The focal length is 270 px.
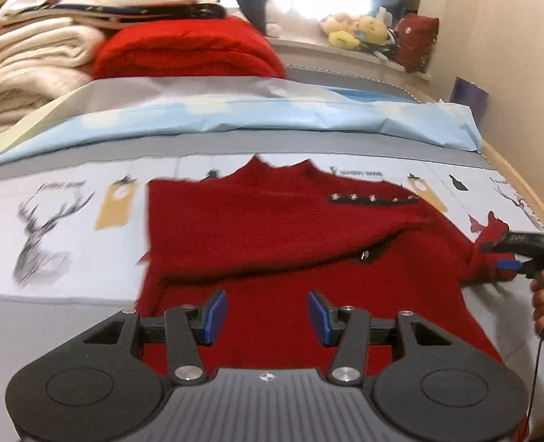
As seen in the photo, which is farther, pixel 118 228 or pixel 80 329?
pixel 118 228

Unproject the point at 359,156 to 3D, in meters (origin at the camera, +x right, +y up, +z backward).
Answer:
(0.214, 0.159, -0.621)

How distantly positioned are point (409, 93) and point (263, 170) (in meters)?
1.253

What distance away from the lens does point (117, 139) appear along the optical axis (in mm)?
575

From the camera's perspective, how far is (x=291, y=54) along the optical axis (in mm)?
1105

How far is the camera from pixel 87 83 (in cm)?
59.2

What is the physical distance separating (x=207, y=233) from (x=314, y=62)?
1155 mm

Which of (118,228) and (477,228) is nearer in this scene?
(118,228)

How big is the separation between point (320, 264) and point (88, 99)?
0.708 m

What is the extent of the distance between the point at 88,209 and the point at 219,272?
0.298 meters

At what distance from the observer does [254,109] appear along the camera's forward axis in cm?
69.9

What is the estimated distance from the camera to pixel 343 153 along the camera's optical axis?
24.56 inches

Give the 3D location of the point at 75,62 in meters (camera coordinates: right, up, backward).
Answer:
(-0.590, 0.487, -0.536)

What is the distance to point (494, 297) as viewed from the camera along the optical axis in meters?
0.361

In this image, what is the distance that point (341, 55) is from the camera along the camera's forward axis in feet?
3.707

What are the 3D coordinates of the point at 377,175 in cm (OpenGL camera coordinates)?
(24.0, 10.5, -57.4)

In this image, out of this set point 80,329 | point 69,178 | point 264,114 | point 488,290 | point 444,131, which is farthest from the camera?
point 444,131

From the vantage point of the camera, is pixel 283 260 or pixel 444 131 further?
pixel 444 131

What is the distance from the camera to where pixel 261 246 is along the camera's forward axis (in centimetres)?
35.1

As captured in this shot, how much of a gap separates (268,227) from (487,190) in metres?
0.722

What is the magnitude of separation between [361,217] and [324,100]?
55.0 centimetres

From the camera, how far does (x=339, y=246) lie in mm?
355

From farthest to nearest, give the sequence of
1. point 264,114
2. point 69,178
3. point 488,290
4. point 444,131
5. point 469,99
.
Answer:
point 469,99 > point 444,131 > point 264,114 > point 69,178 > point 488,290
